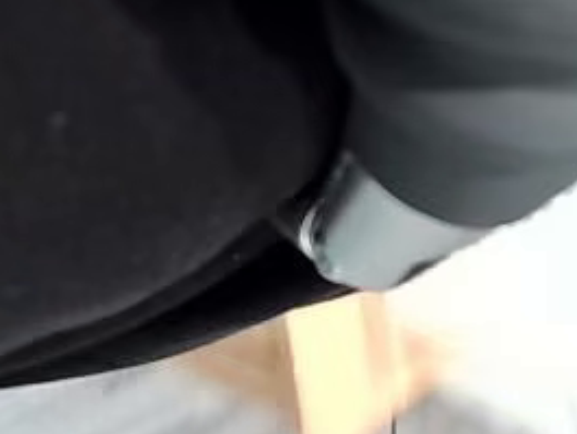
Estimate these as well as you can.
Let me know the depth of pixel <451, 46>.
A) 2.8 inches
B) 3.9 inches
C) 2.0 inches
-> A) 2.8 inches
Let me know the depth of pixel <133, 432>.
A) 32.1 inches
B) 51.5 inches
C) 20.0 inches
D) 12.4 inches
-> A) 32.1 inches
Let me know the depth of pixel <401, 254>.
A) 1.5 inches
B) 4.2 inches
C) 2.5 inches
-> B) 4.2 inches
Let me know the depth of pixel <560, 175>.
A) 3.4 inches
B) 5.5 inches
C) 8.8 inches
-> A) 3.4 inches
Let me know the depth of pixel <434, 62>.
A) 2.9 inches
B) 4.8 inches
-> A) 2.9 inches
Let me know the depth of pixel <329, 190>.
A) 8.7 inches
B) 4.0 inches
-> B) 4.0 inches
